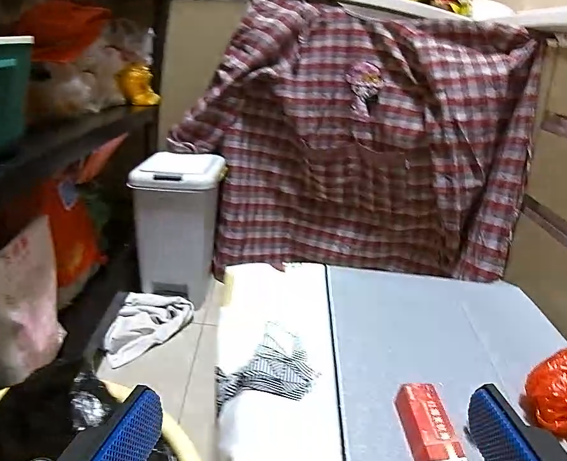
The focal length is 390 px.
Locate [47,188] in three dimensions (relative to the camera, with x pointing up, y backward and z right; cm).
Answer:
(8.6, -61.1, -42.3)

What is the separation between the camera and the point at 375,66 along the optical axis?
87.7cm

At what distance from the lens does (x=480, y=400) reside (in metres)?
0.094

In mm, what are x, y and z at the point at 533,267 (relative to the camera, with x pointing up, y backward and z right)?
(-57, -608, 453)

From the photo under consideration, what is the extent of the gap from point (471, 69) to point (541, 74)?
0.150 metres

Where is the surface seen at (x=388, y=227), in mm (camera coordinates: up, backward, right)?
(11, -998, 272)

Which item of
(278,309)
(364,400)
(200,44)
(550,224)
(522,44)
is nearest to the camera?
(364,400)

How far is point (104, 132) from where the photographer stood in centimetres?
67.3

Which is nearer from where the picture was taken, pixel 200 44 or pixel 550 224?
pixel 550 224

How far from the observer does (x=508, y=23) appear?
0.687 metres

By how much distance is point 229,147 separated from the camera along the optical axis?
991 mm

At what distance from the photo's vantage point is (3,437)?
0.276m

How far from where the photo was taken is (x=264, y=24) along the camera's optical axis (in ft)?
2.881

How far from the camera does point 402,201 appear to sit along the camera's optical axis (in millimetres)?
930

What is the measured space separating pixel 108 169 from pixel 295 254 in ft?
1.863

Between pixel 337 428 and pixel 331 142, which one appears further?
pixel 331 142

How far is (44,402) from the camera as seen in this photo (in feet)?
0.988

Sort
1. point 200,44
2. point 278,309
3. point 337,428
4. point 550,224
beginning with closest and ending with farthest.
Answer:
point 337,428, point 278,309, point 550,224, point 200,44

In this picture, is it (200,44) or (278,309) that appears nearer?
(278,309)

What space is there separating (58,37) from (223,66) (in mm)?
456

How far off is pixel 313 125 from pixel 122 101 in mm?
494

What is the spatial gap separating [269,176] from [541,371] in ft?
2.754

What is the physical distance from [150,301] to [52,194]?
1.250 ft
